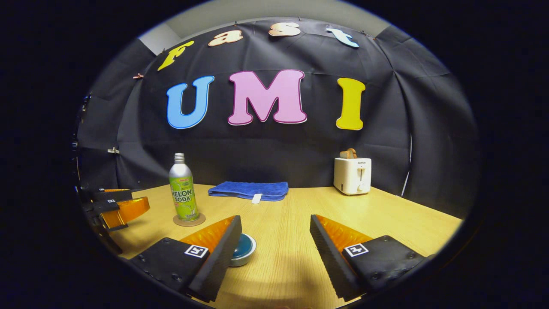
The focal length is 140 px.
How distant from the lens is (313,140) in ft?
2.212

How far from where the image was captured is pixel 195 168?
0.711 meters

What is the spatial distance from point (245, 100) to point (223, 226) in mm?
647

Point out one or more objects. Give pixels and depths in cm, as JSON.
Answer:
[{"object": "bottle", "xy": [183, 191], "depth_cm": 27.9}, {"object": "toaster", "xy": [352, 175], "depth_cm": 50.5}, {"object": "teacup", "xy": [243, 249], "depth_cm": 15.5}]

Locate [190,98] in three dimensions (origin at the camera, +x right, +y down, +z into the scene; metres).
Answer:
(-0.475, -0.380, 0.589)

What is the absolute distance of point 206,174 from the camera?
2.382 feet

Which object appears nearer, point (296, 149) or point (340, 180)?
point (340, 180)

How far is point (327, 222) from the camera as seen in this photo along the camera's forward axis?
0.118 meters

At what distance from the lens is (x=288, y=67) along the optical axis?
0.570 m

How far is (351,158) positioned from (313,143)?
0.207 metres

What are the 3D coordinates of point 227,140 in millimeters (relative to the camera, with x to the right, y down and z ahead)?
(-247, -100, 673)

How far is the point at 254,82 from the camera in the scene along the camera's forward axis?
58.7cm

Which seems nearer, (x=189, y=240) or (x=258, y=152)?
(x=189, y=240)

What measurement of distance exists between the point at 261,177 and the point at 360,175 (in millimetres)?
492

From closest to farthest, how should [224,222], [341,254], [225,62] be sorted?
1. [341,254]
2. [224,222]
3. [225,62]

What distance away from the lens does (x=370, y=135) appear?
61.8cm

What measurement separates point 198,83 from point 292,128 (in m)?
0.606

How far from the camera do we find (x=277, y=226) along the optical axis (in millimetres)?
316
